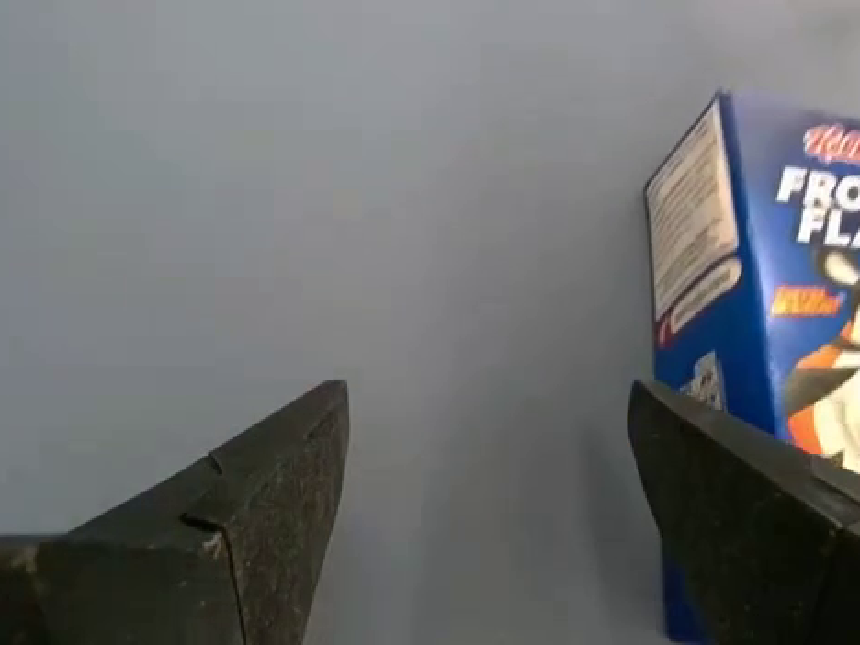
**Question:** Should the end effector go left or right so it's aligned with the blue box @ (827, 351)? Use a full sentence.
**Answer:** The side of the gripper that the blue box @ (827, 351) is on is the right.

